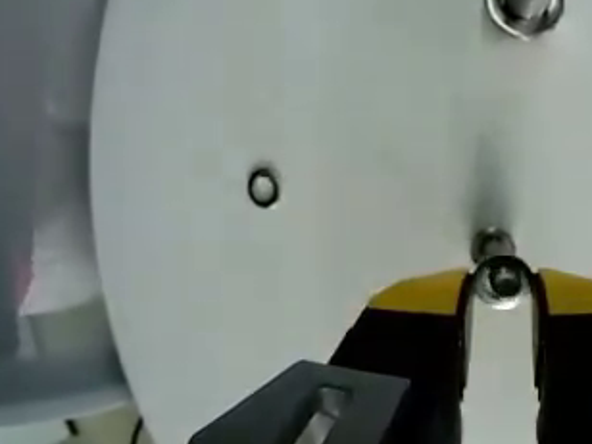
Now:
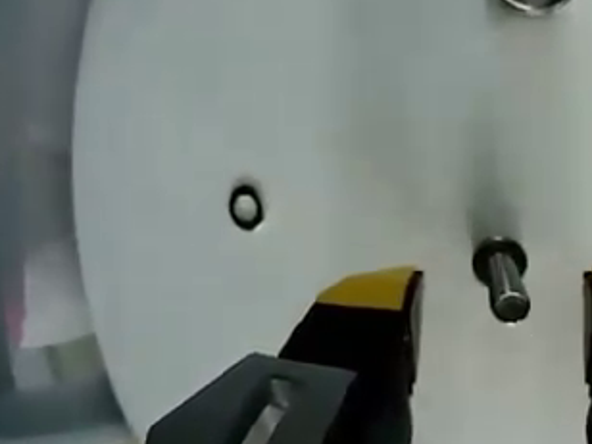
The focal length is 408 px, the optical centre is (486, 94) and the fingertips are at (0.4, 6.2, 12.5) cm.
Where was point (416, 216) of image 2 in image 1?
[416, 207]
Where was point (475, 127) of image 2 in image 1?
[470, 133]
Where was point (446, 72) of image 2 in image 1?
[448, 83]
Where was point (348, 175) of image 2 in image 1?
[358, 167]
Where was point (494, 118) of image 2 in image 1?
[488, 126]
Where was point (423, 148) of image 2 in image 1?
[427, 149]
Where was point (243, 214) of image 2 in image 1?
[260, 194]
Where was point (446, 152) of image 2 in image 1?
[447, 154]
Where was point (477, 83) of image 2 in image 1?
[474, 94]
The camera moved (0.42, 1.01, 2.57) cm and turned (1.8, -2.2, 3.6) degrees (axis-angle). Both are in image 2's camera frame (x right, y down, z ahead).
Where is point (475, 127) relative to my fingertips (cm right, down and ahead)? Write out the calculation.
Match in image 1: (470, 133)
Lens distortion: small
Corrected for the turn = (470, 133) rotated by (-1.8, 2.2, -3.6) degrees = (489, 146)
Shift in y = 146 - 127 = 19 px
Pixels from centre = 146 - 94 = 52 px
Depth = (focal length · move down - pixels from centre · move ahead) / shift = (408 · 1.01 - 52 · 2.57) / 19 = (412.08 - 133.64) / 19 = 278.44 / 19 = 14.7 cm
Right of the camera = (x - centre x) · depth / focal length = (475 - 486) · 14.7 / 408 = -0.4 cm
Down from the camera = (y - centre y) · depth / focal length = (127 - 94) · 14.7 / 408 = 1.2 cm
Offset = (right, down, depth) - fingertips = (-0.4, 1.2, 14.7) - (0.4, 6.2, 12.5) = (-0.8, -5.0, 2.2) cm
Between the fingers? no
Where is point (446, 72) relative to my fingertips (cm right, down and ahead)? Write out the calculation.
Match in image 1: (448, 83)
Lens distortion: small
Corrected for the turn = (448, 83) rotated by (-1.8, 2.2, -3.6) degrees = (464, 98)
Shift in y = 98 - 72 = 26 px
Pixels from centre = 98 - 94 = 4 px
Depth = (focal length · move down - pixels from centre · move ahead) / shift = (408 · 1.01 - 4 · 2.57) / 26 = (412.08 - 10.28) / 26 = 401.8 / 26 = 15.5 cm
Right of the camera = (x - centre x) · depth / focal length = (446 - 486) · 15.5 / 408 = -1.5 cm
Down from the camera = (y - centre y) · depth / focal length = (72 - 94) · 15.5 / 408 = -0.8 cm
Offset = (right, down, depth) - fingertips = (-1.5, -0.8, 15.5) - (0.4, 6.2, 12.5) = (-1.9, -7.0, 3.0) cm
Between the fingers? no
